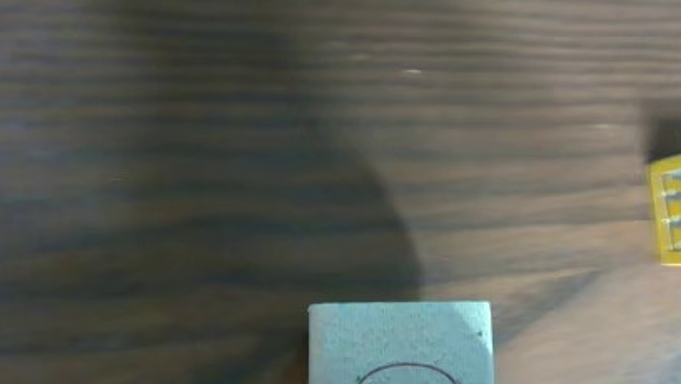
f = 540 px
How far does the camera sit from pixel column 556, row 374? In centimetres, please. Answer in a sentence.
Pixel column 556, row 374 appears at a camera distance of 13.4 cm.
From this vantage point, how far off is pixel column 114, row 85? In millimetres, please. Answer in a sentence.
Pixel column 114, row 85 sits 115 mm from the camera.
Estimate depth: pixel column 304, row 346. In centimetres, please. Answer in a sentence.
Pixel column 304, row 346 has a depth from the camera of 11.7 cm.
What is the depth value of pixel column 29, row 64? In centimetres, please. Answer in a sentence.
Pixel column 29, row 64 sits 11.2 cm from the camera.
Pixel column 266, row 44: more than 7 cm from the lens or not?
Yes.
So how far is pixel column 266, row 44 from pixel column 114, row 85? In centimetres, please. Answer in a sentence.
The vector from pixel column 266, row 44 to pixel column 114, row 85 has a length of 3.2 cm.
